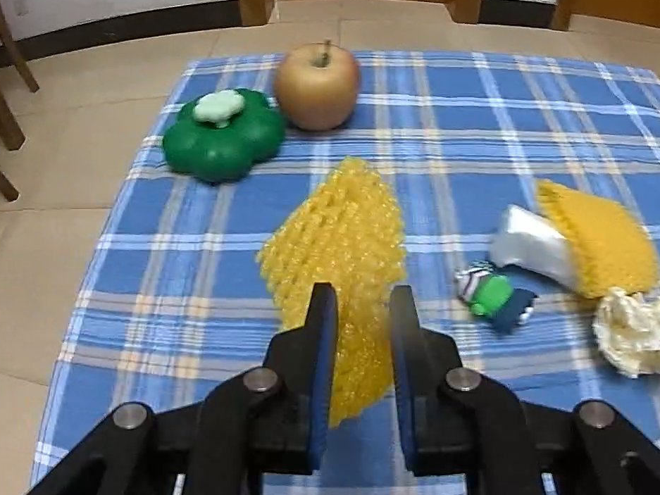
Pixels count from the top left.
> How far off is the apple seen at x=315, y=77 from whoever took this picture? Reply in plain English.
The apple seen at x=315, y=77 sits 30.6 centimeters from the camera.
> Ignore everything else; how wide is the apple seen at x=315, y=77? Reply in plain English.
The apple seen at x=315, y=77 is roughly 6.4 centimeters across.
